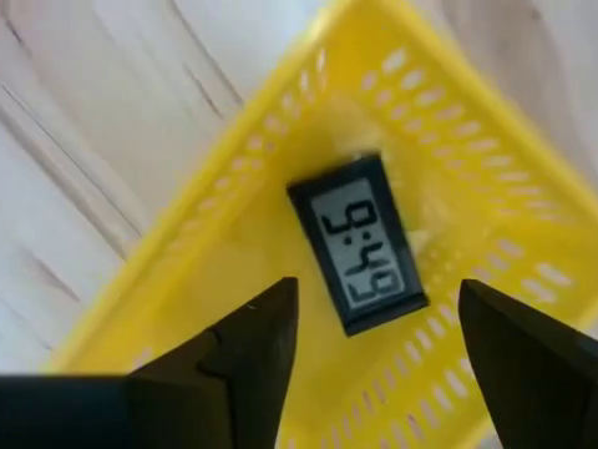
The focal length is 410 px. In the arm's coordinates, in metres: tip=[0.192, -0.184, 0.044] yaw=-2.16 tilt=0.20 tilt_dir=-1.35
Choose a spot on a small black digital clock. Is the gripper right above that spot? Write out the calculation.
Small black digital clock: at (343, 201)
Where the gripper would land: (354, 254)
Offset right in the image ≈ -0.005 m
Offset up in the image ≈ 0.020 m
Image right, in the arm's axes = (cos(yaw), sin(yaw)) = (cos(-2.16), sin(-2.16)) = (-0.556, -0.831)
Image up, in the arm's axes = (-sin(yaw), cos(yaw)) = (0.831, -0.556)
Move = offset right × image right + offset up × image up = -0.005 × (-0.556, -0.831) + 0.020 × (0.831, -0.556) = (0.019, -0.007) m
Goal = tip + move = (0.192, -0.184) + (0.019, -0.007) = (0.211, -0.191) m
Distance to move = √(0.019² + (-0.007)²) = 0.02025 m
Lined up (within 0.02 m)? 0.02025 ≥ 0.02, so no
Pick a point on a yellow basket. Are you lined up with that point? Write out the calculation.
Yellow basket: at (373, 87)
Where the gripper would land: (354, 254)
Offset right in the image ≈ 0.005 m
Offset up in the image ≈ 0.059 m
Image right, in the arm's axes = (cos(yaw), sin(yaw)) = (cos(-2.16), sin(-2.16)) = (-0.556, -0.831)
Image up, in the arm's axes = (-sin(yaw), cos(yaw)) = (0.831, -0.556)
Move = offset right × image right + offset up × image up = 0.005 × (-0.556, -0.831) + 0.059 × (0.831, -0.556) = (0.046, -0.037) m
Goal = tip + move = (0.192, -0.184) + (0.046, -0.037) = (0.238, -0.221) m
Distance to move = √(0.046² + (-0.037)²) = 0.059 m
Lined up (within 0.02 m)? 0.059 ≥ 0.02, so no
